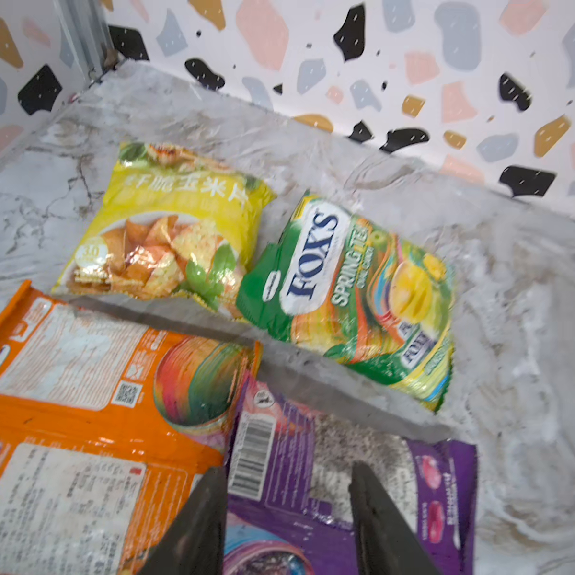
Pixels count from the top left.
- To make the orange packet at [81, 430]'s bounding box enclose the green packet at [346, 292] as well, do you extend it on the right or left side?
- Right
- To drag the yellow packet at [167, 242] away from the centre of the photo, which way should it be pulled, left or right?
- Left
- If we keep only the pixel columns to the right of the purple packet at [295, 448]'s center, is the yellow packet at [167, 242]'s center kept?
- No
